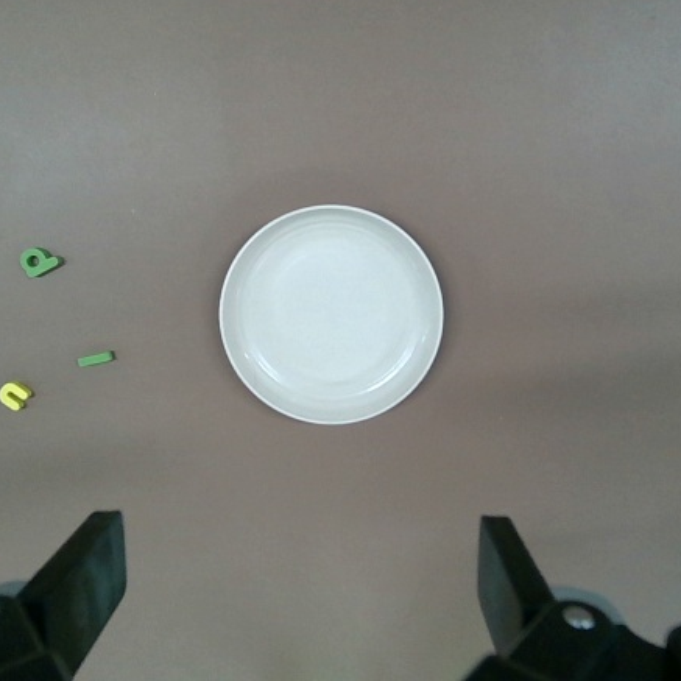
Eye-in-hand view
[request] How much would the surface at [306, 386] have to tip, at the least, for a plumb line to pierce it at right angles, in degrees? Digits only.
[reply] 18
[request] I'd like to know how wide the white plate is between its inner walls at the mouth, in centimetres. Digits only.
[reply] 18.7
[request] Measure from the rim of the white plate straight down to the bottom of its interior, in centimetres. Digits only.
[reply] 1.9
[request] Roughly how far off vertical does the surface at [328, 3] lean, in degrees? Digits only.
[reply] 90
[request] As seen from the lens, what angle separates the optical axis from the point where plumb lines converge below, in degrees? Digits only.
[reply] 14
